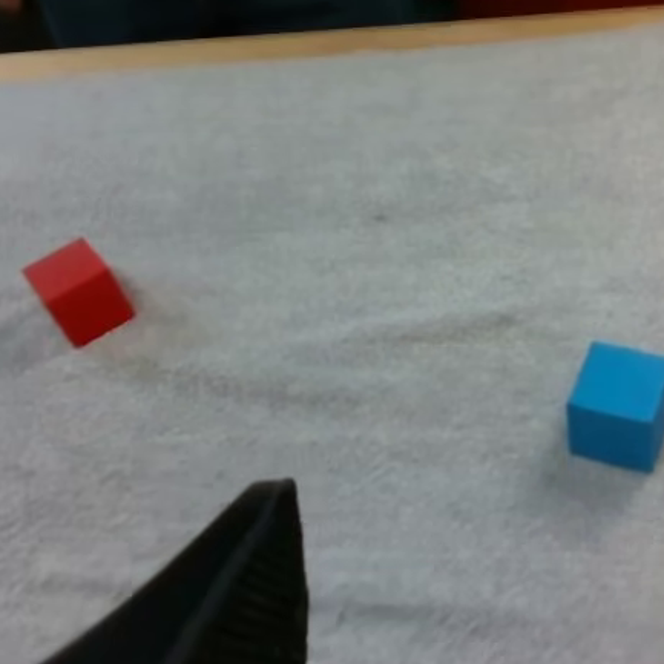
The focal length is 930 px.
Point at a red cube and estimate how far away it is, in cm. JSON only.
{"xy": [77, 289], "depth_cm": 53.0}
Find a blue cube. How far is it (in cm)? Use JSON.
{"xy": [618, 402], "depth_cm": 42.0}
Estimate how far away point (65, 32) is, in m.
0.865
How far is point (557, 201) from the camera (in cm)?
57.3
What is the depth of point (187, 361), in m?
0.527
